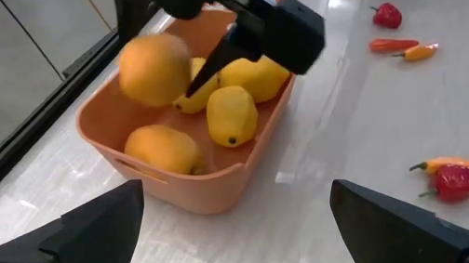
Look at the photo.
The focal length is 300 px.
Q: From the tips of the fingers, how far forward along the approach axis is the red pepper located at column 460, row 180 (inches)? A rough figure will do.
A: 4 in
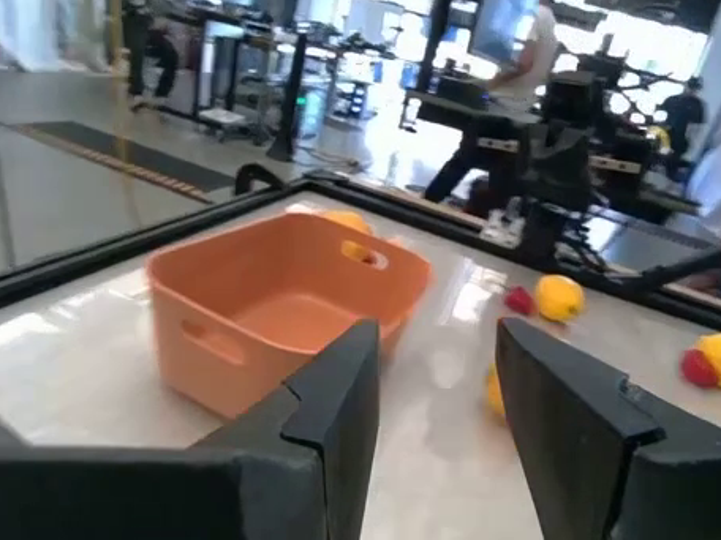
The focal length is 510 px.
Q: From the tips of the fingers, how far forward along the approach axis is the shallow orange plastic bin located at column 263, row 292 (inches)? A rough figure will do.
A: 12 in
